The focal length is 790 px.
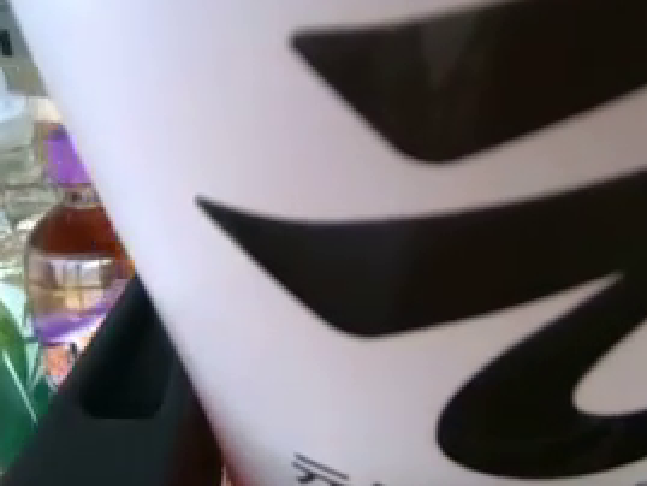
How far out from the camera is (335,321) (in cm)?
5.5

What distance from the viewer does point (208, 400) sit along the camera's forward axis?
7.8 cm

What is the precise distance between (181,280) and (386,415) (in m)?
0.02

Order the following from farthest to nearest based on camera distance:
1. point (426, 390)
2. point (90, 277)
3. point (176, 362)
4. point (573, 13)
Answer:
point (90, 277)
point (176, 362)
point (426, 390)
point (573, 13)

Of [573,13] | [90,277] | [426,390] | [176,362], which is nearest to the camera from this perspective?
[573,13]

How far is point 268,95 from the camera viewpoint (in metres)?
0.04

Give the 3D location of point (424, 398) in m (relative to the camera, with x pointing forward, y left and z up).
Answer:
(0.059, -0.008, -0.012)

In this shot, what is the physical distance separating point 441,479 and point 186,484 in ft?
0.09

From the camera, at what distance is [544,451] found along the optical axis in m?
0.06

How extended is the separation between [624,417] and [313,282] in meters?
0.03

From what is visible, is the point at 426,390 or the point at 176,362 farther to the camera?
the point at 176,362

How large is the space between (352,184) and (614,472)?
38 millimetres

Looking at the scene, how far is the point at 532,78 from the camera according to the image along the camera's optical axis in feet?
0.13

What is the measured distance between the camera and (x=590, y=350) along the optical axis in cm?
5.4

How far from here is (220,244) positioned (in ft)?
0.18

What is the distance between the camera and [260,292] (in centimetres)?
5.6

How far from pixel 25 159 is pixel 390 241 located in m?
0.33

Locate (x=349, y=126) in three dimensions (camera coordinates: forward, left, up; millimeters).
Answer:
(44, -2, 7)

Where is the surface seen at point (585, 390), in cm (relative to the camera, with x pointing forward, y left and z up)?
(5.8, -2.0, -1.1)

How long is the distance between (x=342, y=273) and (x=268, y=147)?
10 millimetres

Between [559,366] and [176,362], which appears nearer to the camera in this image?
[559,366]

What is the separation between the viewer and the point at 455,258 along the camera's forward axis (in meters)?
0.05
